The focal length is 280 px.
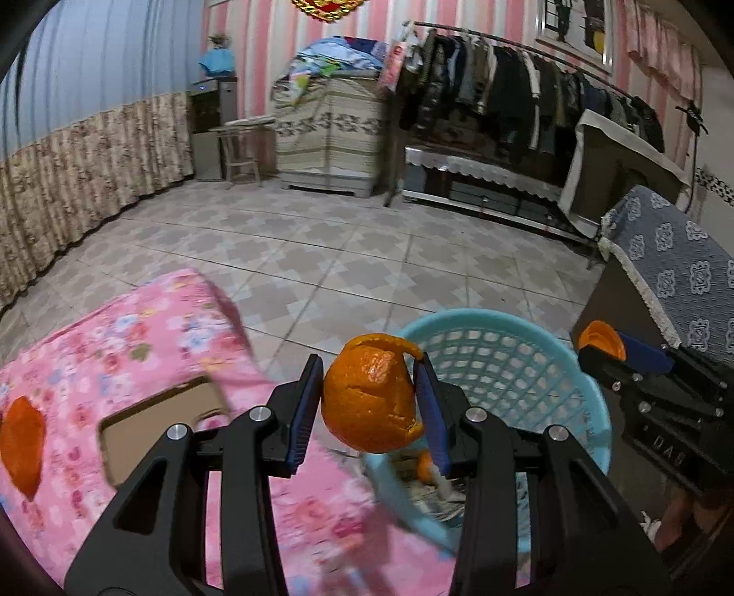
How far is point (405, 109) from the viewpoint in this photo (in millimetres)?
1695

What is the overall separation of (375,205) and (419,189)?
13.49 inches

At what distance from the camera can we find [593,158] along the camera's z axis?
3.812 ft

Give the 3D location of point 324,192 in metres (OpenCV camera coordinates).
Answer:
(-0.315, -0.742, 2.011)

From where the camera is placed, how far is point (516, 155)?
1435mm

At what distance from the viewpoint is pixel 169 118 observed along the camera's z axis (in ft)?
5.833

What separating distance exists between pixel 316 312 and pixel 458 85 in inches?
58.05

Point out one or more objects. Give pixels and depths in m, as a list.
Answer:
- pink flowered table cover [151, 321]: 0.271 m
- pale blue plastic basket [592, 394]: 0.214 m

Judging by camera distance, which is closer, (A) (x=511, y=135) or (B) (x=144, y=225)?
(A) (x=511, y=135)

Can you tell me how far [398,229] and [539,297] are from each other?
33.54 inches

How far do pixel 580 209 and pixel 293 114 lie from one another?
2033mm

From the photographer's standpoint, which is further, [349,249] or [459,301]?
[349,249]

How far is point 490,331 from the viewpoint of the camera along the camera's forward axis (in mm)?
301

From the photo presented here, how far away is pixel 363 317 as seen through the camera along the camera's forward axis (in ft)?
3.302

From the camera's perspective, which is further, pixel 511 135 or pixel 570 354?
pixel 511 135

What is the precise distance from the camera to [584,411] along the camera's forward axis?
21.7 centimetres

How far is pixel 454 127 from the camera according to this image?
5.999ft

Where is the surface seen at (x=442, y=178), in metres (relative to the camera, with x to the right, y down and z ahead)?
(0.520, -0.783, 1.798)
